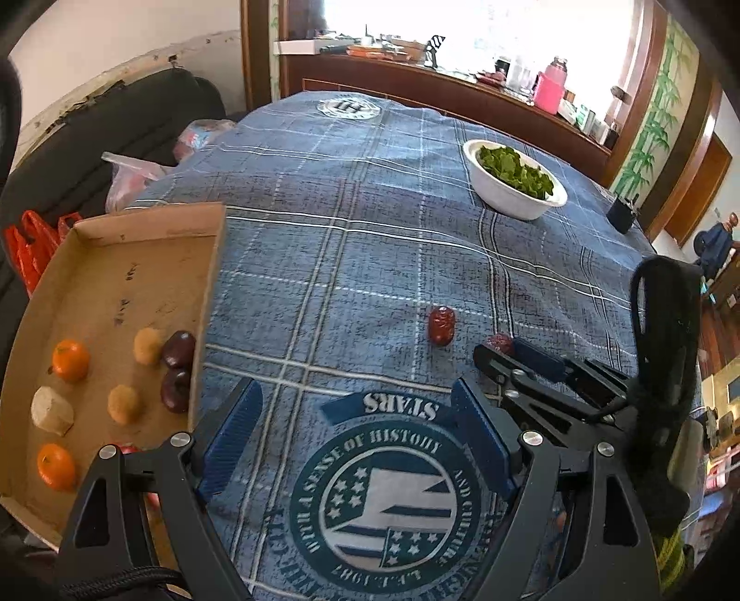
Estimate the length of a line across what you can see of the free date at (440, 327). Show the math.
True size ≈ 3.0 cm
Edge pixels: (440, 347), (442, 305)
Size in the image = sqrt((442 - 440)^2 + (347 - 305)^2) = 42 px
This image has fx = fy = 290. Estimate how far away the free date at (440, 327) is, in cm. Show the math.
Depth = focal length * true size / size in the image = 290 * 3.0 / 42 = 20.7 cm
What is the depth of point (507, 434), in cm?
7.4
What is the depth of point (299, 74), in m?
0.824
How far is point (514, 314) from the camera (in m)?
0.224
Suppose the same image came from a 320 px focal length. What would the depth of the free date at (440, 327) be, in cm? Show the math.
Depth = focal length * true size / size in the image = 320 * 3.0 / 42 = 22.9 cm
